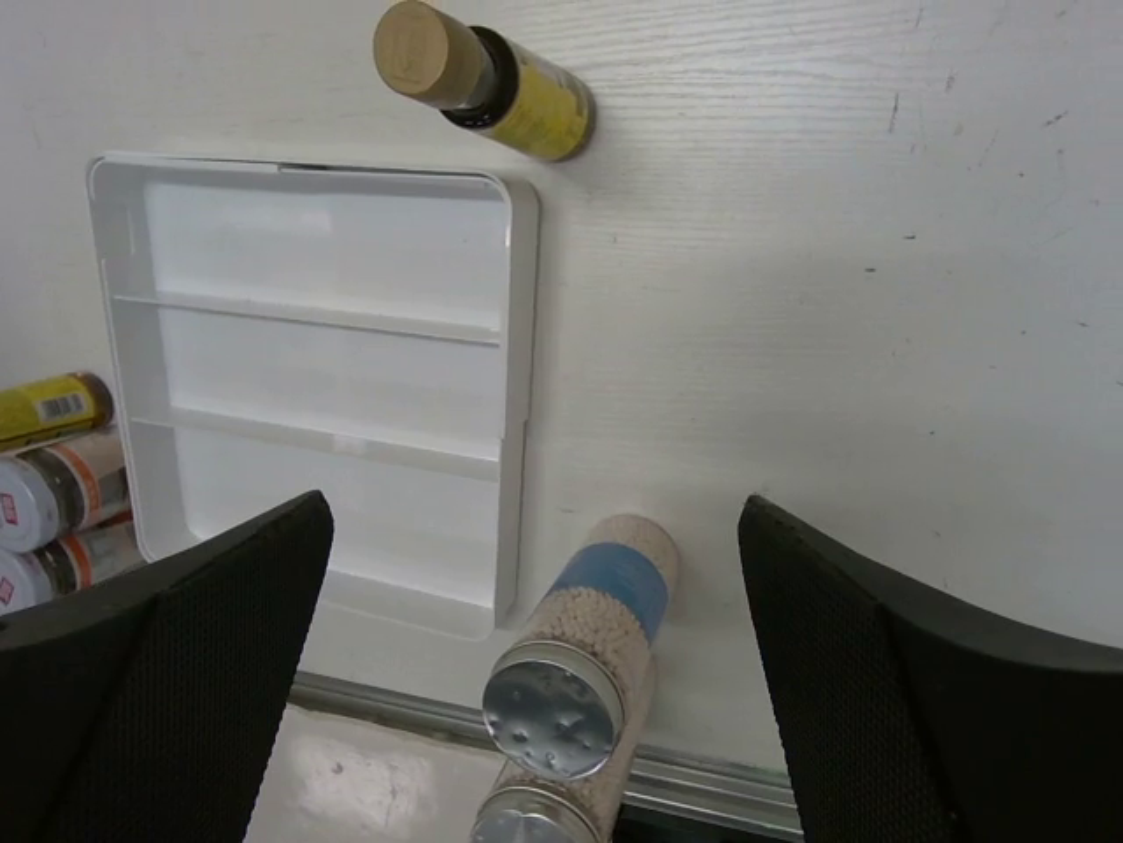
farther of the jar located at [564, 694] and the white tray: The white tray
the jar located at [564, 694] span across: 55 mm
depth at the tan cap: 216 mm
